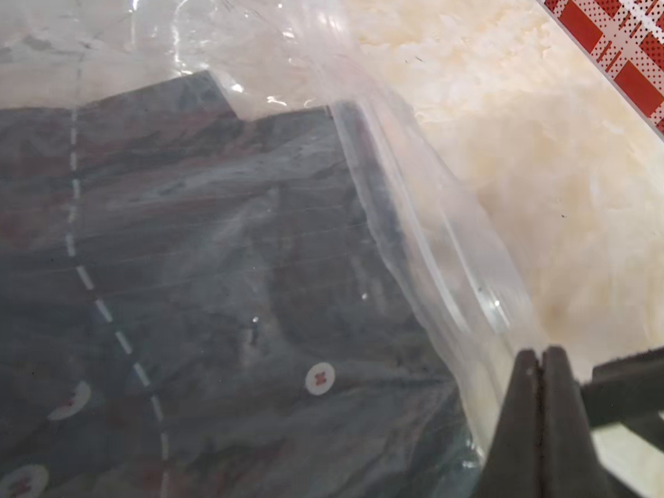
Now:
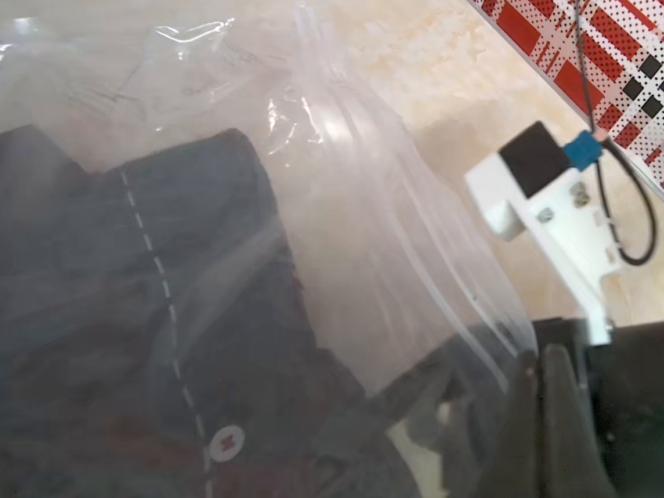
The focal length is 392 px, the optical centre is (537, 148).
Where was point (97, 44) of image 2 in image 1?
[213, 25]
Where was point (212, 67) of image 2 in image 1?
[307, 50]
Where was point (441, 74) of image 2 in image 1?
[510, 68]
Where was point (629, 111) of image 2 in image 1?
out of view
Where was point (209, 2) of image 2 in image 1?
out of view
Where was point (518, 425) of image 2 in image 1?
on the gripper
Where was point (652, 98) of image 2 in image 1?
out of view
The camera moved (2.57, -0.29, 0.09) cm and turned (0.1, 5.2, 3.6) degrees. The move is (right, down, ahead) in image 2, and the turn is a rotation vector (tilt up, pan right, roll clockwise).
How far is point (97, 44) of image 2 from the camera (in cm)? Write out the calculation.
Match in image 1: (213, 25)
Lens distortion: small, but non-square pixels can throw off triangulation
Depth by eye: about 23.7 cm
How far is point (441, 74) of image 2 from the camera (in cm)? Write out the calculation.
Match in image 1: (510, 68)
Lens distortion: small
Corrected for the turn = (510, 68) rotated by (-0.1, -5.2, -3.6) degrees = (469, 71)
Shift in x = 469 - 441 = 28 px
Pixels from centre = 469 - 537 = -68 px
Depth = (focal length * move right - pixels from centre * move ahead) / shift = (392 * 2.57 - (-68) * 0.09) / 28 = (1007.44 - (-6.12)) / 28 = 1013.56 / 28 = 36.2 cm
